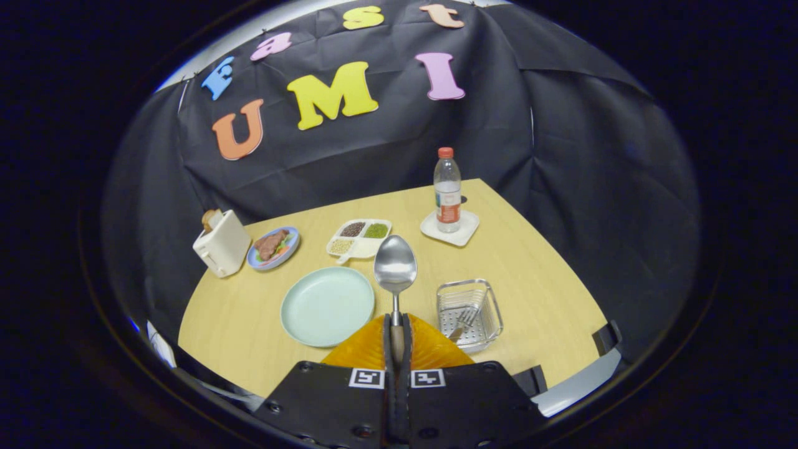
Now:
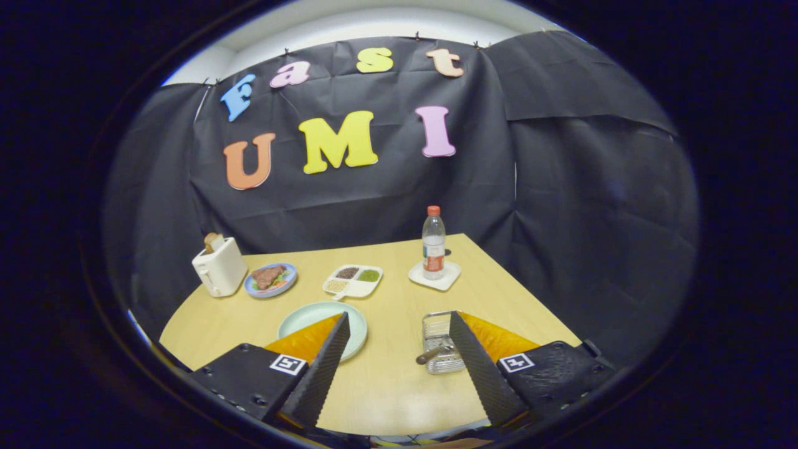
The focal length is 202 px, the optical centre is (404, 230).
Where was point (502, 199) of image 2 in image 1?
[518, 146]
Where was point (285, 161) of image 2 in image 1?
[277, 123]
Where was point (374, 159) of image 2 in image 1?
[374, 106]
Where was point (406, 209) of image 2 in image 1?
[415, 153]
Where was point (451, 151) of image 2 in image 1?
[460, 94]
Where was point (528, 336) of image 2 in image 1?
[554, 305]
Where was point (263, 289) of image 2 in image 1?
[266, 259]
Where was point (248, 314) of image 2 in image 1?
[254, 290]
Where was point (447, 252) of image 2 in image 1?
[464, 199]
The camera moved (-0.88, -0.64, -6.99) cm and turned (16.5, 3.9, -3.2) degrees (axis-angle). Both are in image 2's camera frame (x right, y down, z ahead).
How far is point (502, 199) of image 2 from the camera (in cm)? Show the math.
Match in image 1: (518, 146)
Lens distortion: too large to triangulate
Depth ≈ 96.6 cm
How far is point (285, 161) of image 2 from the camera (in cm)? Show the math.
Match in image 1: (277, 123)
Lens distortion: too large to triangulate
Depth ≈ 77.7 cm
